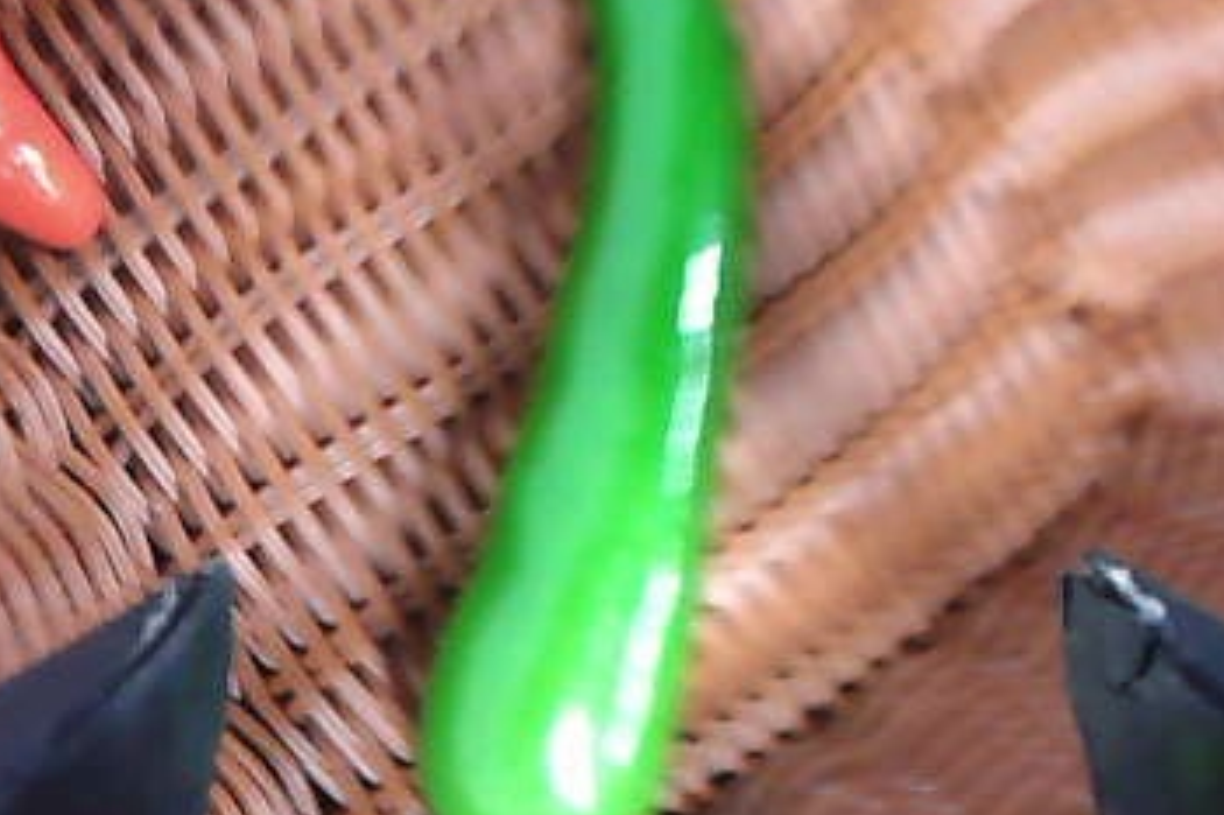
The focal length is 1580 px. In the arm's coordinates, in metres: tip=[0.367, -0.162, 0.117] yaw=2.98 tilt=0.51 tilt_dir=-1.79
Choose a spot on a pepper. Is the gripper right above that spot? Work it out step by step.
Pepper: at (603, 362)
Spot straight below the gripper: (640, 587)
Offset right in the picture ≈ -0.005 m
Offset up in the picture ≈ 0.029 m
Picture right, in the arm's axes = (cos(yaw), sin(yaw)) = (cos(2.98), sin(2.98)) = (-0.987, 0.161)
Picture up, in the arm's axes = (-sin(yaw), cos(yaw)) = (-0.161, -0.987)
Move = offset right * picture right + offset up * picture up = -0.005 * (-0.987, 0.161) + 0.029 * (-0.161, -0.987) = (0.000, -0.029) m
Target = tip + move = (0.367, -0.162) + (0.000, -0.029) = (0.367, -0.191) m
Length of the move = sqrt(0.000^2 + (-0.029)^2) = 0.029 m
Lined up (within 0.02 m)? 0.029 >= 0.02, so no
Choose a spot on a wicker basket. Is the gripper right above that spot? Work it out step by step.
Wicker basket: at (1155, 183)
Spot straight below the gripper: (640, 587)
Offset right in the picture ≈ 0.071 m
Offset up in the picture ≈ 0.053 m
Picture right, in the arm's axes = (cos(yaw), sin(yaw)) = (cos(2.98), sin(2.98)) = (-0.987, 0.161)
Picture up, in the arm's axes = (-sin(yaw), cos(yaw)) = (-0.161, -0.987)
Move = offset right * picture right + offset up * picture up = 0.071 * (-0.987, 0.161) + 0.053 * (-0.161, -0.987) = (-0.079, -0.041) m
Target = tip + move = (0.367, -0.162) + (-0.079, -0.041) = (0.288, -0.203) m
Length of the move = sqrt((-0.079)^2 + (-0.041)^2) = 0.089 m
Lined up (within 0.02 m)? 0.089 >= 0.02, so no
